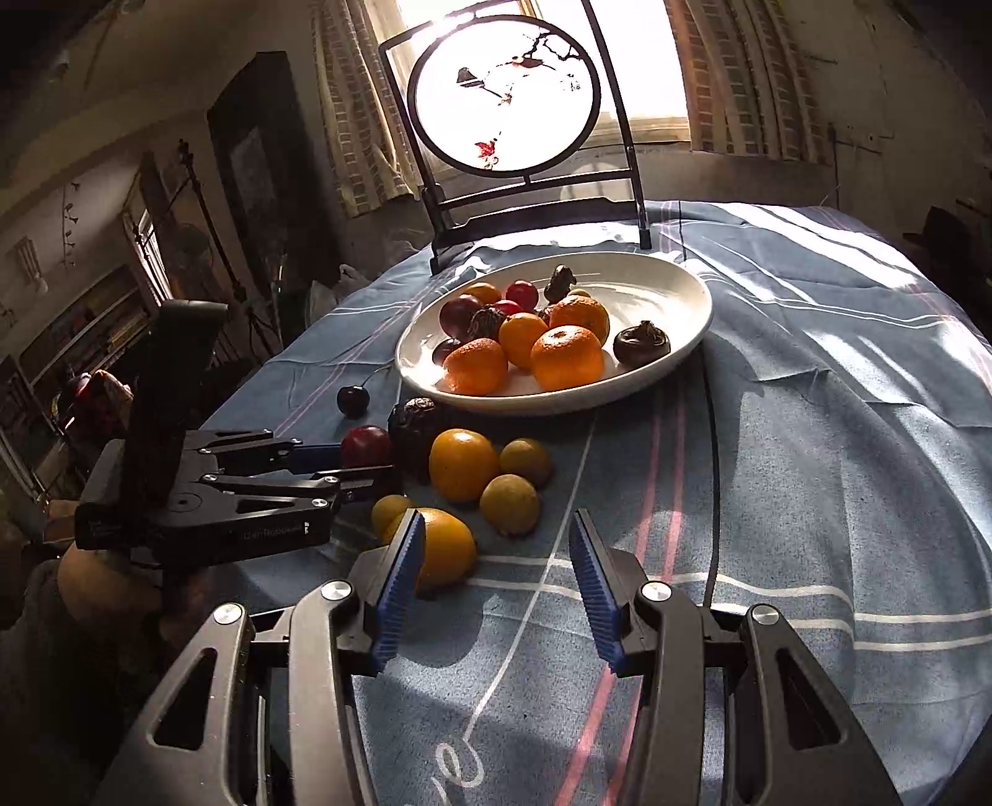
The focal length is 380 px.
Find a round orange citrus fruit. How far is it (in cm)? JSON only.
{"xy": [518, 334], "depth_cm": 25.4}
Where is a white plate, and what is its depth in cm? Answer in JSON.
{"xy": [635, 286], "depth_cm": 32.3}
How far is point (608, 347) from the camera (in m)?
0.270
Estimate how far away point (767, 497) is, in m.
0.140
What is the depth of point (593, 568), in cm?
9.0
